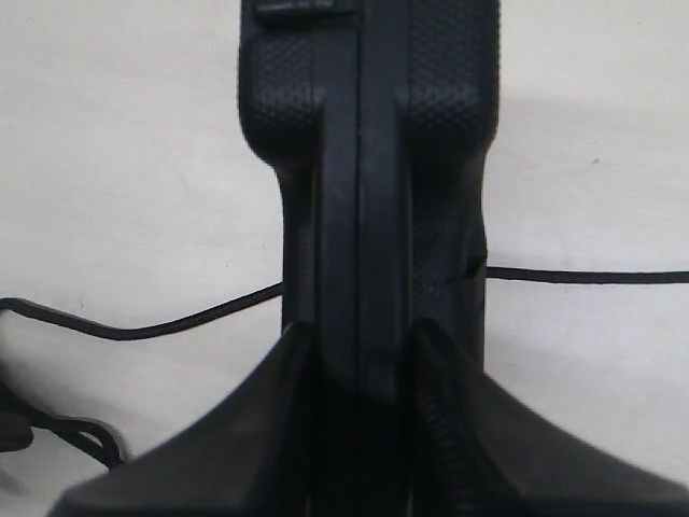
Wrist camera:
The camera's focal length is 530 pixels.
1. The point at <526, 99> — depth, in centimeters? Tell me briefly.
Close to 32 centimeters.
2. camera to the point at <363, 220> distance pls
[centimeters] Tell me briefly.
Somewhere near 11 centimeters.
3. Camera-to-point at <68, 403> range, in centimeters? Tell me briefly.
Approximately 35 centimeters.
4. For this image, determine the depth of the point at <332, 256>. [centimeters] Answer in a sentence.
I'd estimate 11 centimeters.
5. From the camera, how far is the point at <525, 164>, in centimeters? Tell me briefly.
Depth: 32 centimeters.
